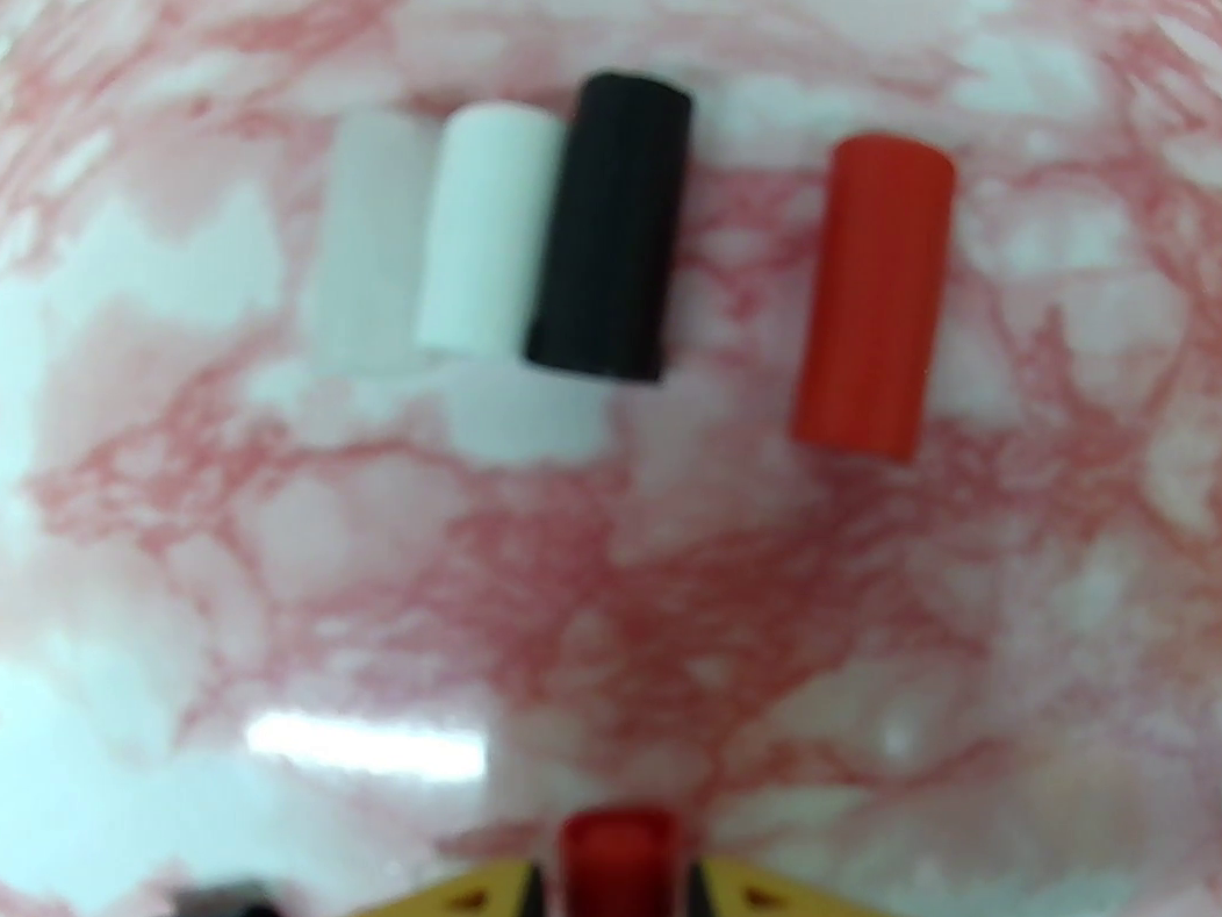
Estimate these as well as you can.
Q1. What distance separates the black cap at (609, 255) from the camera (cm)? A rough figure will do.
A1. 8

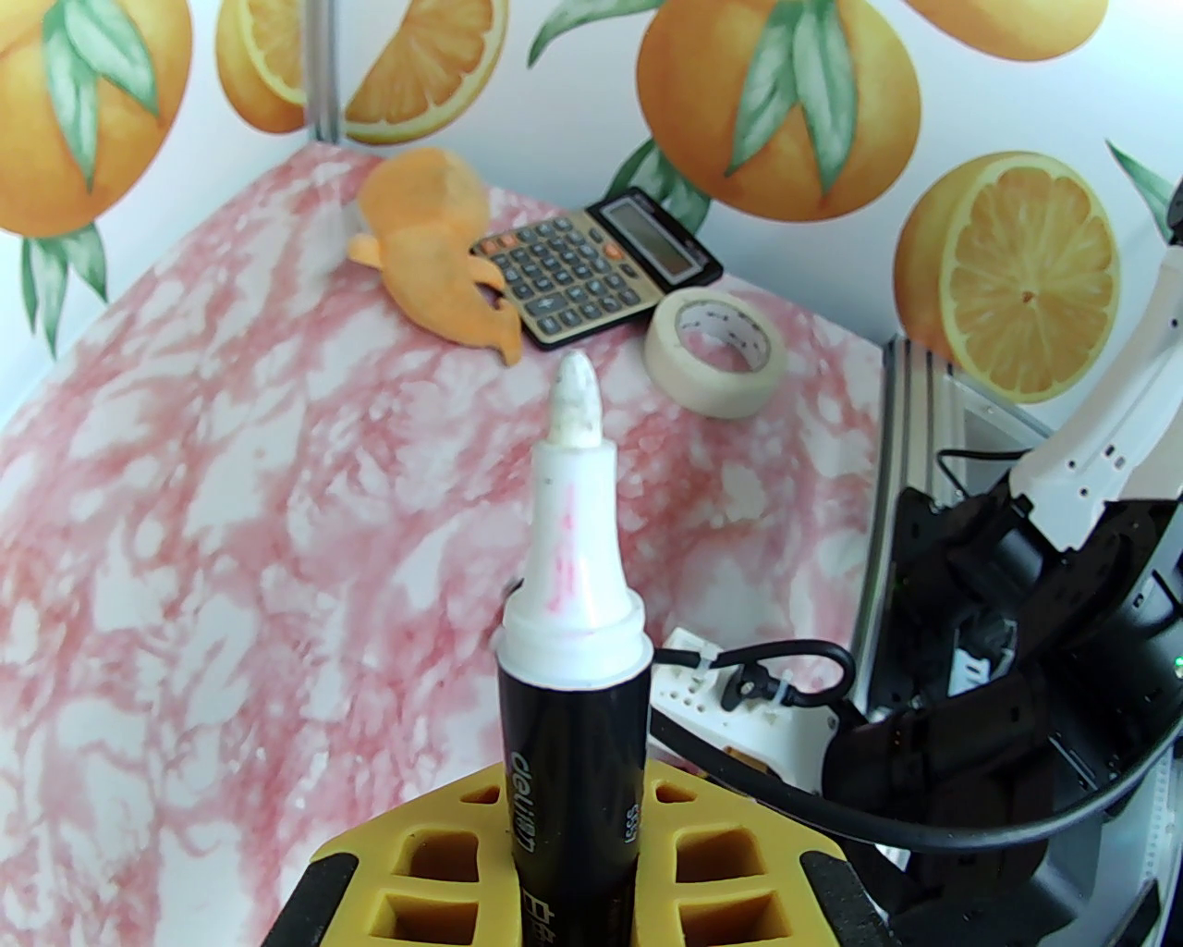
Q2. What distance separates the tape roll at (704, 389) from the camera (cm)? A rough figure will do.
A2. 46

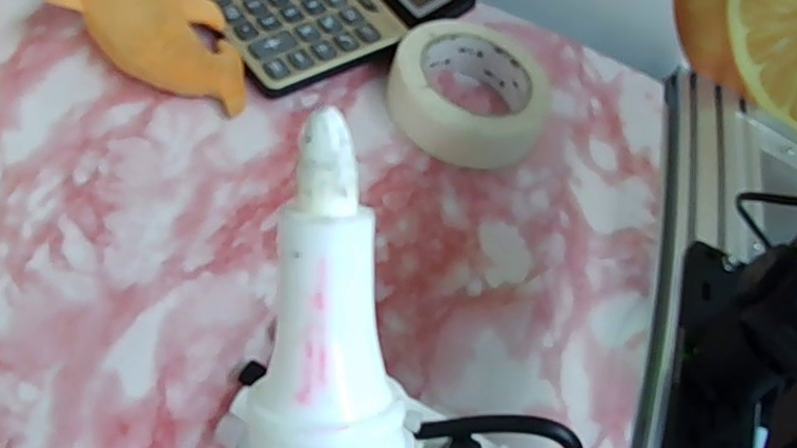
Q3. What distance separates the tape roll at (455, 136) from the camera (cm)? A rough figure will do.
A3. 46

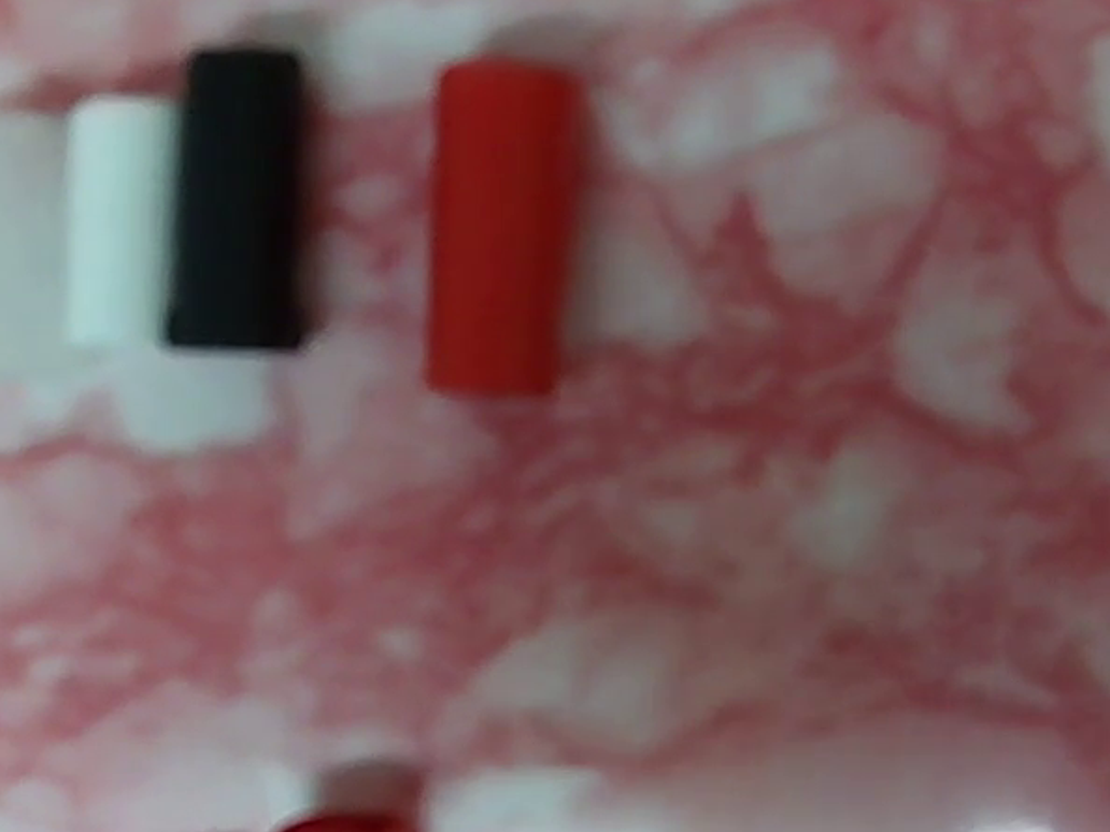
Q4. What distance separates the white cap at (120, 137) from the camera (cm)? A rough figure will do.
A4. 15

